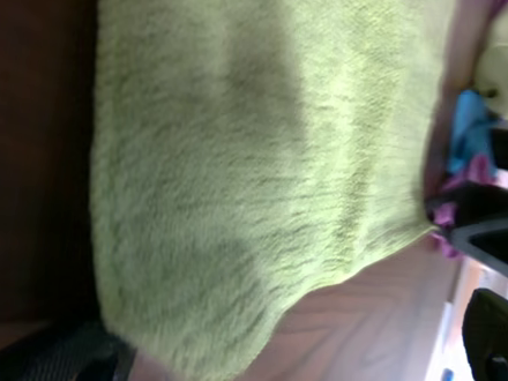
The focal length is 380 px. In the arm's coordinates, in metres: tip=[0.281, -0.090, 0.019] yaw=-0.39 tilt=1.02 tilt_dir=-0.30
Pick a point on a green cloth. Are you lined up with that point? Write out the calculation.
Green cloth: at (269, 64)
Spot straight below the gripper: (198, 264)
Gap right in the picture ≈ 0.041 m
Gap up in the picture ≈ 0.053 m
Picture right, in the arm's axes = (cos(yaw), sin(yaw)) = (cos(-0.39), sin(-0.39)) = (0.925, -0.380)
Picture up, in the arm's axes = (-sin(yaw), cos(yaw)) = (0.380, 0.925)
Move = gap right × picture right + gap up × picture up = 0.041 × (0.925, -0.380) + 0.053 × (0.380, 0.925) = (0.058, 0.033) m
New position = tip + move = (0.281, -0.090) + (0.058, 0.033) = (0.339, -0.057) m
Distance to move = √(0.058² + 0.033²) = 0.067 m
Lined up (within 0.02 m)? 0.067 ≥ 0.02, so no
